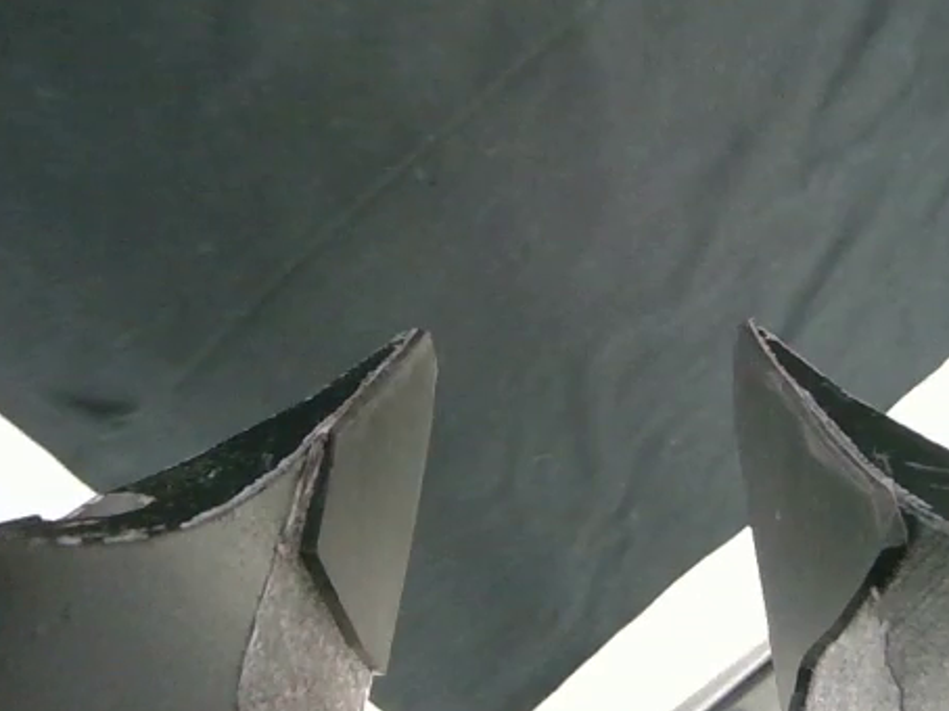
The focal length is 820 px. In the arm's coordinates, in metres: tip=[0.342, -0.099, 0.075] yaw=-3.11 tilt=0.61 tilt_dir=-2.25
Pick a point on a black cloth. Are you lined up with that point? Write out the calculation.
Black cloth: pixel (571, 53)
Where the gripper would land, going straight down: (468, 218)
Offset right in the image ≈ 0.028 m
Offset up in the image ≈ 0.038 m
Image right, in the arm's axes = (cos(yaw), sin(yaw)) = (cos(-3.11), sin(-3.11)) = (-1.000, -0.032)
Image up, in the arm's axes = (-sin(yaw), cos(yaw)) = (0.032, -1.000)
Move = offset right × image right + offset up × image up = 0.028 × (-1.000, -0.032) + 0.038 × (0.032, -1.000) = (-0.027, -0.039) m
Target = tip + move = (0.342, -0.099) + (-0.027, -0.039) = (0.315, -0.138) m
Distance to move = √((-0.027)² + (-0.039)²) = 0.047 m
Lined up (within 0.02 m)? 0.047 ≥ 0.02, so no
